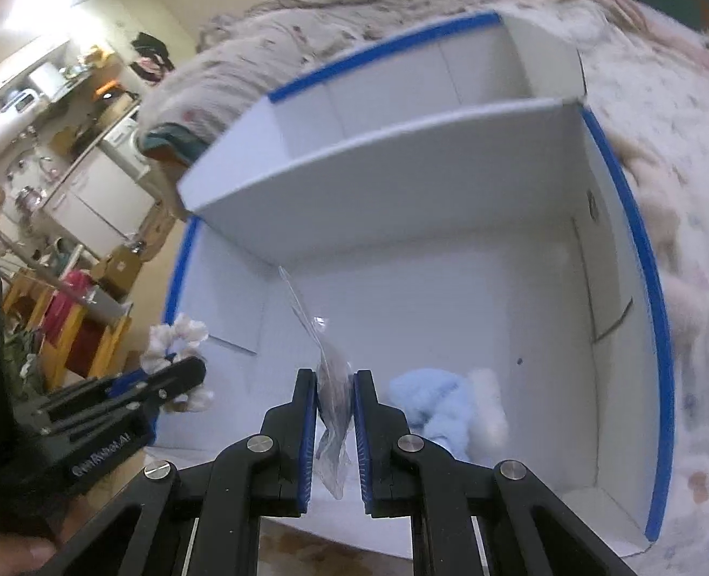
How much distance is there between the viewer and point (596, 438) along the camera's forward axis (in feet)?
0.56

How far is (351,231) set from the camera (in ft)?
1.00

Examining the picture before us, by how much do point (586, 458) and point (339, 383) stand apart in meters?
0.20

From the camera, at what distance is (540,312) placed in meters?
0.23

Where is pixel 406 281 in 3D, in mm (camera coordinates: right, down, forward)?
(47, -6, 295)

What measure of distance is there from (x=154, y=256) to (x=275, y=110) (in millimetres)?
1913

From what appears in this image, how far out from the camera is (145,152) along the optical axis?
0.47 meters

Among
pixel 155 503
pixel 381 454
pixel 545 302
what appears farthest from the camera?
pixel 545 302

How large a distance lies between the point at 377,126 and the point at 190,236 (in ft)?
0.90

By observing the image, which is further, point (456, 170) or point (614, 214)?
point (456, 170)

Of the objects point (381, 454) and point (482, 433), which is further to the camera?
point (482, 433)

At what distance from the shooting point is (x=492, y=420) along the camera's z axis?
180mm

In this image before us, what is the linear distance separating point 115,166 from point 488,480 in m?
3.03

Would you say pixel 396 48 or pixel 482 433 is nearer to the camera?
pixel 482 433

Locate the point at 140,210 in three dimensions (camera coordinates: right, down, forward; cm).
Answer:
(-179.4, -67.6, 233.2)

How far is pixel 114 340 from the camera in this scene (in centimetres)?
122.6

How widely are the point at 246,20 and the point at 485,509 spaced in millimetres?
1348

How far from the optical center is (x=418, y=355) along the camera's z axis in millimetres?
262

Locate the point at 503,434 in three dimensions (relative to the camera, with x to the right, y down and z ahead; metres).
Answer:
(0.093, 0.089, 0.175)

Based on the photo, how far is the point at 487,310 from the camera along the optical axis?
249 mm

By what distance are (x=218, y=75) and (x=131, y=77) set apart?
9.154ft

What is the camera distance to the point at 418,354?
262mm

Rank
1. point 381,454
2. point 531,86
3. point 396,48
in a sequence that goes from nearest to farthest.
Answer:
point 381,454 < point 531,86 < point 396,48
